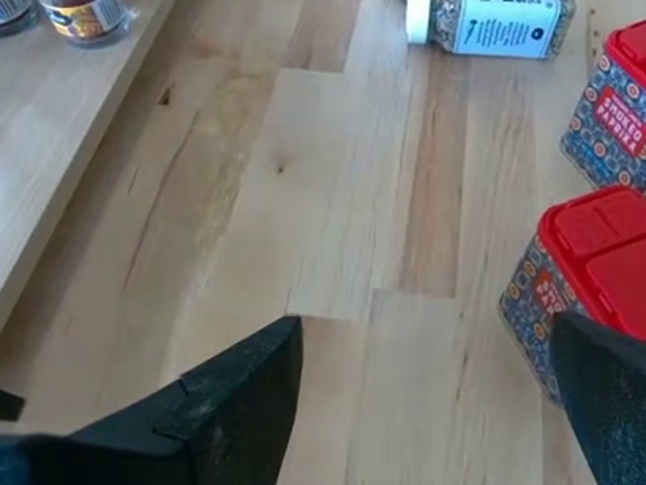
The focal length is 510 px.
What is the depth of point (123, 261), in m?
0.281
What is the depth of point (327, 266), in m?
0.282
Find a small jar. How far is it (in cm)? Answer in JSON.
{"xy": [492, 11], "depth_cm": 33.3}
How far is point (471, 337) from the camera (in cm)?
26.2
